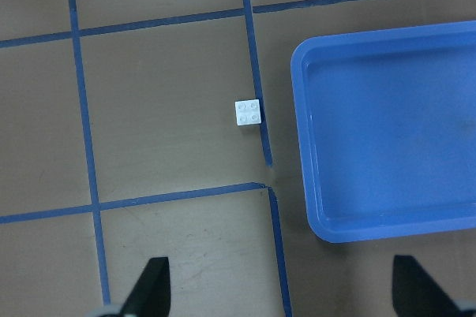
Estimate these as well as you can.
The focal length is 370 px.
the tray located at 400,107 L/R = Right.
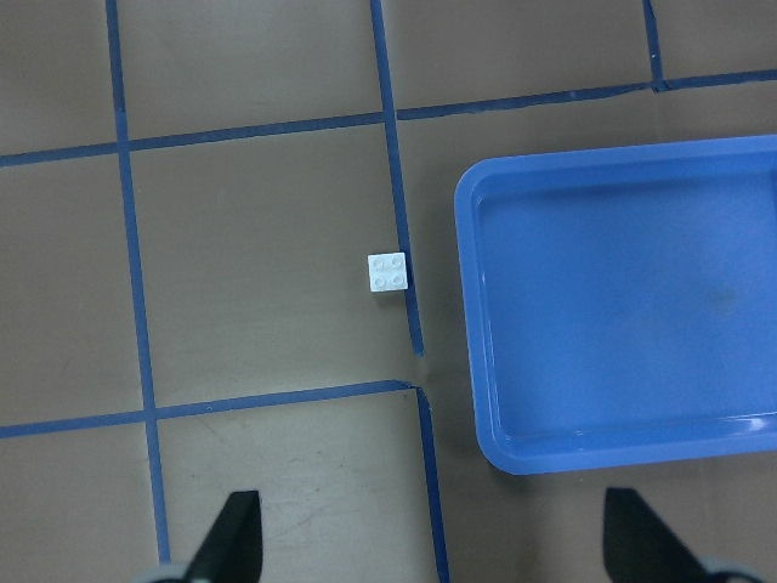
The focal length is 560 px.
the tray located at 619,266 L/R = Right.
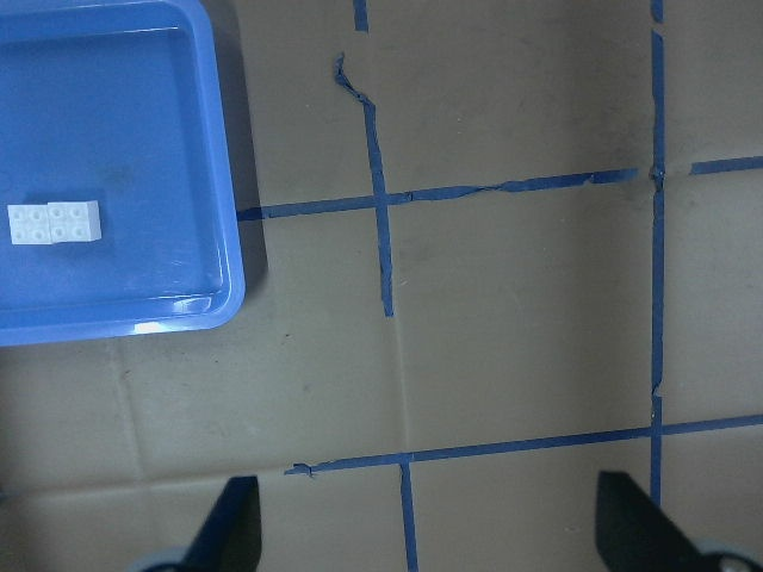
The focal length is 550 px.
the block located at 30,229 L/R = Left.
